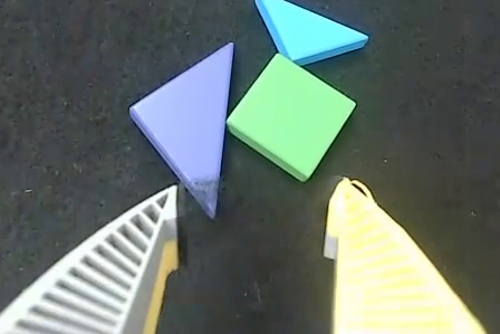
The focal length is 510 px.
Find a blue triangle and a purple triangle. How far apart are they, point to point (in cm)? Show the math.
Blue triangle: pixel (307, 29), depth ~ 19.5 cm
Purple triangle: pixel (188, 120), depth ~ 17.6 cm
Difference across the image ~ 5.7 cm
Depth difference = 19.5 - 17.6 = 1.9 cm
Total distance = sqrt(difference across the image**2 + depth difference**2) = sqrt(5.7**2 + 1.9**2) = 6.0 cm
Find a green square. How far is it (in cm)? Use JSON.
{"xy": [291, 113], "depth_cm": 18.0}
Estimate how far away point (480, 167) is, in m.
0.19
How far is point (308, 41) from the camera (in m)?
0.19
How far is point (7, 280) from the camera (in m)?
0.16
